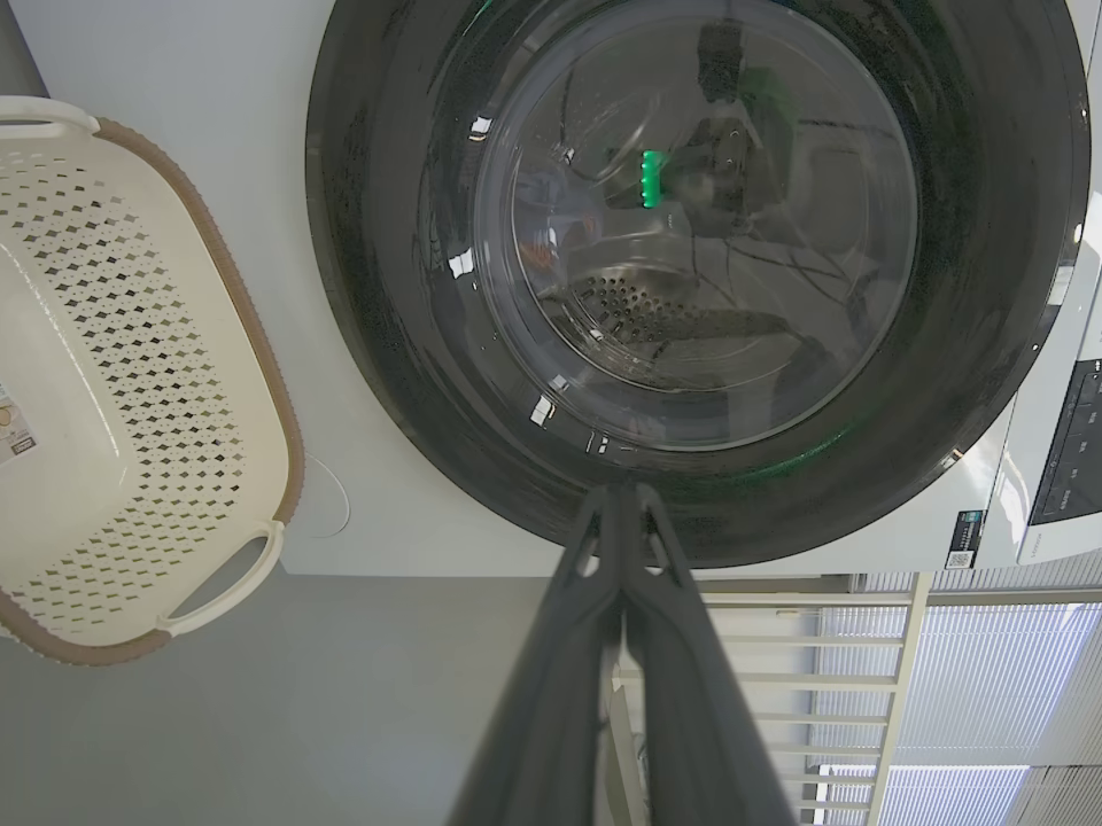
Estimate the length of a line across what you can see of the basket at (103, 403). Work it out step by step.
Real size: about 29.2 cm
Edge pixels: (103, 121), (103, 663)
Size in pixels = 663 - 121 = 542 px
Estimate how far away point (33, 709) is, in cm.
34.6
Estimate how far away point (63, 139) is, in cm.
28.2
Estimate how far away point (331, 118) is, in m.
0.31
